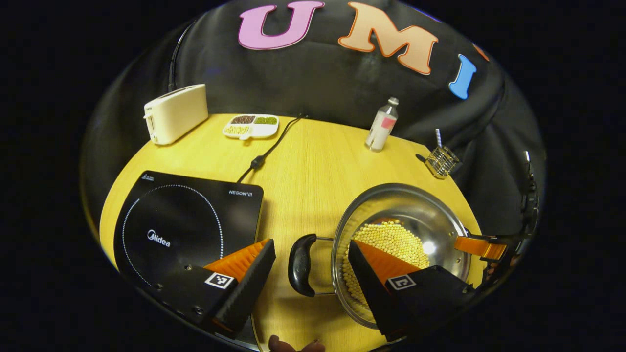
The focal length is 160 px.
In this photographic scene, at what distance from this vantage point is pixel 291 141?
39.8 centimetres

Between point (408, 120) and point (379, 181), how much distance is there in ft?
1.247

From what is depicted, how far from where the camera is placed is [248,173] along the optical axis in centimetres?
28.5

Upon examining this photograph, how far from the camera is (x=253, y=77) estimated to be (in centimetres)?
40.8

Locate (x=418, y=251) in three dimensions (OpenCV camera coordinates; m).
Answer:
(0.185, 0.143, 0.201)

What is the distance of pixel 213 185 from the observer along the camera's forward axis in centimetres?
19.3

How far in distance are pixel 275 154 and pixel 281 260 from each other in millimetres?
254

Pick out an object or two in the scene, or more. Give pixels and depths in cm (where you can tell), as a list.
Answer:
- black cooktop [181,220]
- wooden table [313,161]: 35.4 cm

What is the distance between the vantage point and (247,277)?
7.5 cm

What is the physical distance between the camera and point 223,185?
7.74 inches

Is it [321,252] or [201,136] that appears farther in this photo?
[201,136]

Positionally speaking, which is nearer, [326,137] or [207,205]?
[207,205]

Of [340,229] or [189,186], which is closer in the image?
[340,229]

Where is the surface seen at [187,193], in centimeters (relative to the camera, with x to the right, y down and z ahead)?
(-18.3, 2.2, 17.1)

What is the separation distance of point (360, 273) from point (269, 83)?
604mm

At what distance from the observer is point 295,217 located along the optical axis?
0.240m

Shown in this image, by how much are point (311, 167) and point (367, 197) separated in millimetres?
172

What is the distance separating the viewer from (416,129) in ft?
1.696
